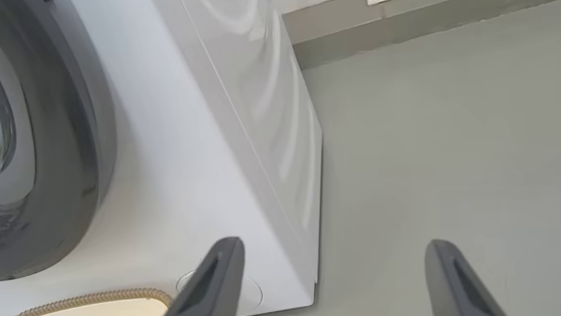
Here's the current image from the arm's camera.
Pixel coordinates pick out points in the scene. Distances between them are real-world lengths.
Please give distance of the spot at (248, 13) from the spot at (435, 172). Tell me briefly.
37.1 cm or so.

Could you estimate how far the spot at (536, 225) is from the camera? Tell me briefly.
The depth is 55.2 cm.

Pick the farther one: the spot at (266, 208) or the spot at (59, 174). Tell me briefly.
The spot at (266, 208) is the more distant one.

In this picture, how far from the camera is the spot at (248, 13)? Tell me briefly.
The spot at (248, 13) sits about 56.9 cm away.

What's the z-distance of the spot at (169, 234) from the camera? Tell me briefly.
That's 50.7 cm.

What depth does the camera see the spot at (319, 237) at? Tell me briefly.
Its depth is about 68.5 cm.

